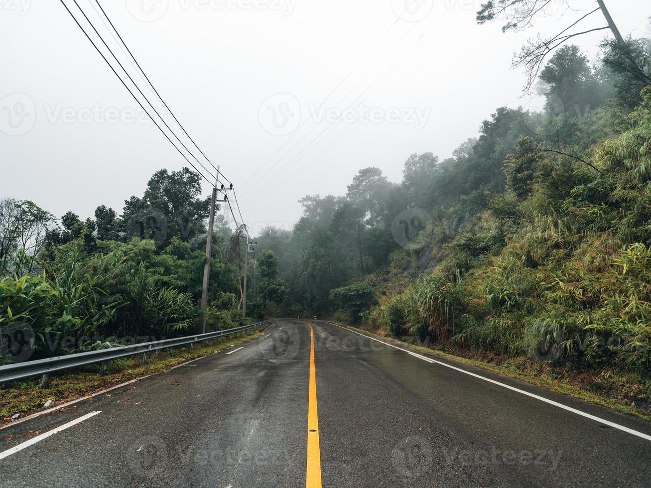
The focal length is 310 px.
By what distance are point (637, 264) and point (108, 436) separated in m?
10.2

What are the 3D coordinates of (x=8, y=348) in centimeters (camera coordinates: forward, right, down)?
(602, -645, 212)

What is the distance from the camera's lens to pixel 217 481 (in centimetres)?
242

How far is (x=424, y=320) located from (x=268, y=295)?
34.7 m

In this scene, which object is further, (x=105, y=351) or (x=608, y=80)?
(x=608, y=80)

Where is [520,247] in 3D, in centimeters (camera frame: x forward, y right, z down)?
(1143, 703, 14)

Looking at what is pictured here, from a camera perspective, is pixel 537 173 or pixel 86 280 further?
pixel 537 173

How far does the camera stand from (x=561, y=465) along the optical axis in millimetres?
2847

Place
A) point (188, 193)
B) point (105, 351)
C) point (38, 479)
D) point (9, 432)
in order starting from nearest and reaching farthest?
point (38, 479) → point (9, 432) → point (105, 351) → point (188, 193)

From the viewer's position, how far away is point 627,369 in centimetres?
584

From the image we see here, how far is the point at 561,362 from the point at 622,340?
130 cm

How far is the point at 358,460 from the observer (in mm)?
2820

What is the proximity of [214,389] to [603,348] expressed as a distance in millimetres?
7620

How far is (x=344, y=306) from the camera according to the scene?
126ft

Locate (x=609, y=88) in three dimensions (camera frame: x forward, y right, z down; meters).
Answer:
(32.22, 28.52, -15.62)

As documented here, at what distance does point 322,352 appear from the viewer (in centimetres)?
1073

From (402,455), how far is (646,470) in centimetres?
210

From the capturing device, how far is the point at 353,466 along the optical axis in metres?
2.70

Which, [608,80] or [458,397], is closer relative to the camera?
[458,397]

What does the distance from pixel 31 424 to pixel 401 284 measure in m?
27.3

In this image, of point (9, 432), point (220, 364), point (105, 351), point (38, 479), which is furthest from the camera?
point (220, 364)

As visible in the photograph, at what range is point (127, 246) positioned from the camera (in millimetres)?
15176

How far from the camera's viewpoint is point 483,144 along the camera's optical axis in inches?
1425
